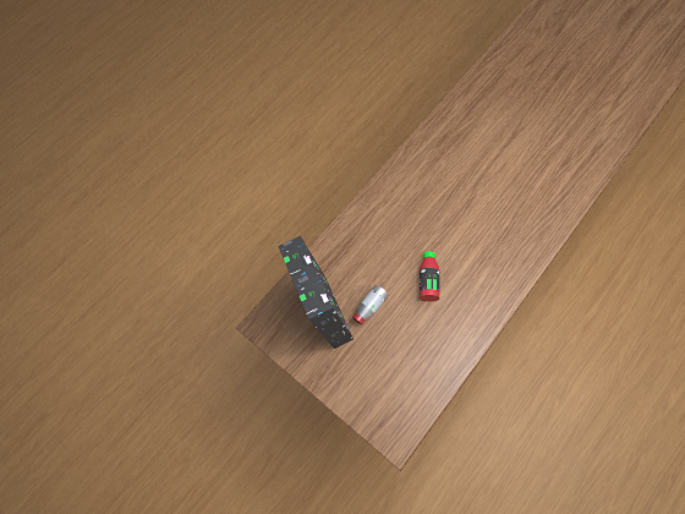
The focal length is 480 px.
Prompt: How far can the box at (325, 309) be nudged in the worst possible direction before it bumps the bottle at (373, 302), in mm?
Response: 19 millimeters.

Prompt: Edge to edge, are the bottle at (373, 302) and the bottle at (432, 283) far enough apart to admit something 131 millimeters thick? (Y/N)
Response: N.

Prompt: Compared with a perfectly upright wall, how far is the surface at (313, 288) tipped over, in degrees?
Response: 89 deg.

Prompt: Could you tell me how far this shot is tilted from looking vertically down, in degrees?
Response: 28 deg.

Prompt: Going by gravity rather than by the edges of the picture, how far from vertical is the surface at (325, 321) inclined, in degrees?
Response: 0 deg.

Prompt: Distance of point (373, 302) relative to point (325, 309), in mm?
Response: 218 millimeters.

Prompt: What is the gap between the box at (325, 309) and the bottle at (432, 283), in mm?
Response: 182 millimeters.

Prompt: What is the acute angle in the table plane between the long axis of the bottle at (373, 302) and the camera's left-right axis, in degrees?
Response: 50 deg.

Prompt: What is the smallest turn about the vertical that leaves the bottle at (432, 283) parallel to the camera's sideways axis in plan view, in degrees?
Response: 86 deg.

